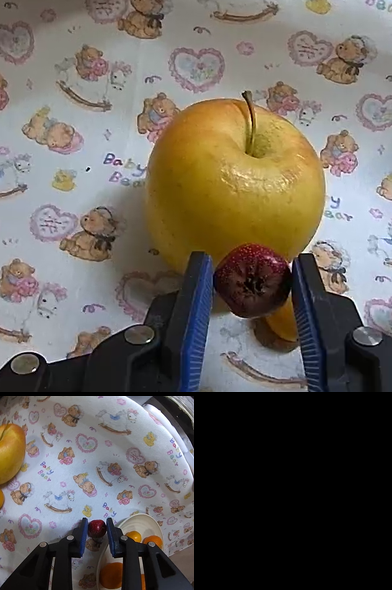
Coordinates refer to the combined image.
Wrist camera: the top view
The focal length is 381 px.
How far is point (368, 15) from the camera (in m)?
0.21
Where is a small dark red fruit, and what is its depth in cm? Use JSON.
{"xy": [251, 289], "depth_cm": 12.0}
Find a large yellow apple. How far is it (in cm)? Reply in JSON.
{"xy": [236, 182], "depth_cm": 15.1}
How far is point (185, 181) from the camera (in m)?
0.15
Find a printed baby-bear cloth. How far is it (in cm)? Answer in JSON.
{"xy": [1, 123], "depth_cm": 23.6}
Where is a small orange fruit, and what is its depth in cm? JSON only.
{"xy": [282, 324], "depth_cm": 16.1}
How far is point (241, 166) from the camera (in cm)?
15.5
